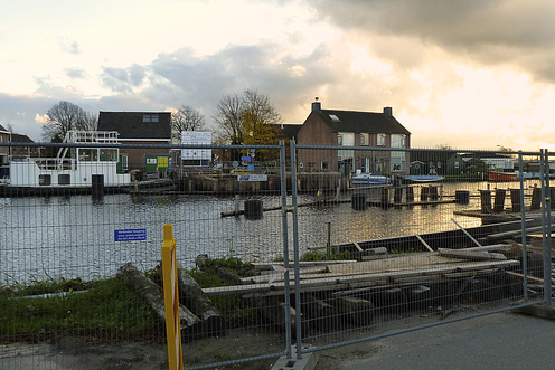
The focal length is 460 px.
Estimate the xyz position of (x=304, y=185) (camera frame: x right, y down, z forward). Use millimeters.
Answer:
(298, 1, 5031)

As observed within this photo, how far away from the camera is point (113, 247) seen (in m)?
5.87

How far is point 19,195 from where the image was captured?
428 cm

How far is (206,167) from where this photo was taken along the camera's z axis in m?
5.51

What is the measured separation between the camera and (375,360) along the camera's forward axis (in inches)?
188

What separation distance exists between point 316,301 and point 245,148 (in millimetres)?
2199

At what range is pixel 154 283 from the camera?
22.1 feet

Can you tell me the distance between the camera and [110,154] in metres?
9.78

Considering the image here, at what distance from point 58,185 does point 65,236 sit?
2.51 ft

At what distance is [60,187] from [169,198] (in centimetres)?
103

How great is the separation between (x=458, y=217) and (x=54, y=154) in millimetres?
6726

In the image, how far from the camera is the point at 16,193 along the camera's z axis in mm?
4294

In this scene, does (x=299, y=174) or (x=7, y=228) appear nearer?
(x=7, y=228)

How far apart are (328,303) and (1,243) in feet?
12.3

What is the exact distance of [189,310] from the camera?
5602mm

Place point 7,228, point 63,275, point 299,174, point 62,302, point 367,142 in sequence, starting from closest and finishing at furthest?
point 7,228, point 299,174, point 62,302, point 63,275, point 367,142

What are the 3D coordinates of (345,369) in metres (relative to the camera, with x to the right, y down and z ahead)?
(0.67, 1.83, 4.56)

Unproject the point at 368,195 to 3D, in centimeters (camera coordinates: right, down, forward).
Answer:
(116, 13, 588)

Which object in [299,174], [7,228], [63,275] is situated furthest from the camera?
[63,275]

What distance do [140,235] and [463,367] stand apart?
11.3 ft

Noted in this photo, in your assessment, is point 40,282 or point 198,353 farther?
point 40,282

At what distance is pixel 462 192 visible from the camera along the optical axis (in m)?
6.42
